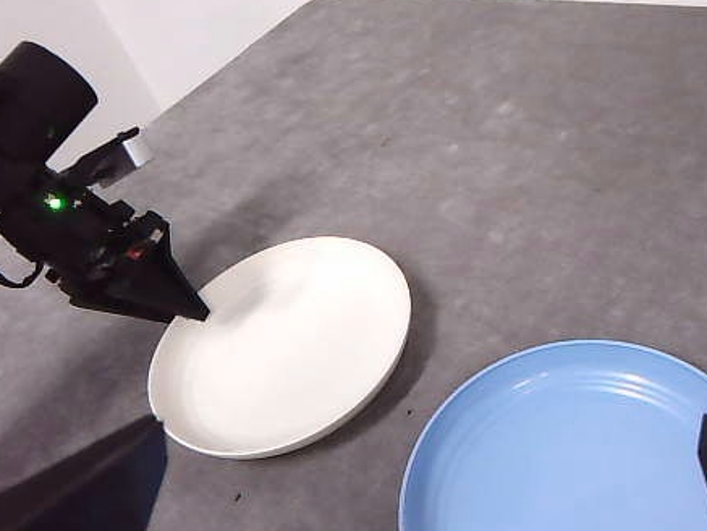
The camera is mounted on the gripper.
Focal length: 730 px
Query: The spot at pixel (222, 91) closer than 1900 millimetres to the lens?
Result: yes
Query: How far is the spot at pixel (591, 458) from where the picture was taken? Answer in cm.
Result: 40.7 centimetres
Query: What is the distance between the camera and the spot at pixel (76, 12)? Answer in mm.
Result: 1296 millimetres
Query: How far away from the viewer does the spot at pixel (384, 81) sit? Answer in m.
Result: 0.812 metres
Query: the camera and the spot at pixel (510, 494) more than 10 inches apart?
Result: yes
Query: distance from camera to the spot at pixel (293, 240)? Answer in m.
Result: 0.663 metres
